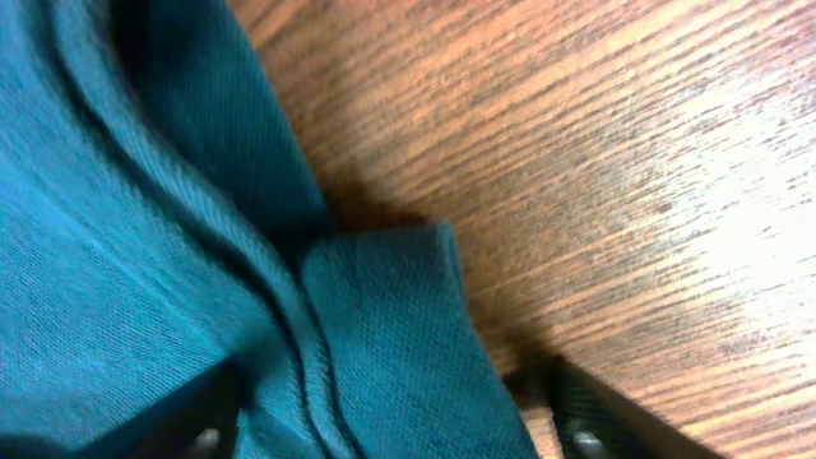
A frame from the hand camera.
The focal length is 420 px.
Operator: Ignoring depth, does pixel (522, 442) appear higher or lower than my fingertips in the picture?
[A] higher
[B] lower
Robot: B
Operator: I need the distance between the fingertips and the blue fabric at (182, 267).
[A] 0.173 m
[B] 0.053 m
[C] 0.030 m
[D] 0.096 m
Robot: B
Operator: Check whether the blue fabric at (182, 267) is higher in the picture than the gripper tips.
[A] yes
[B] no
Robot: A
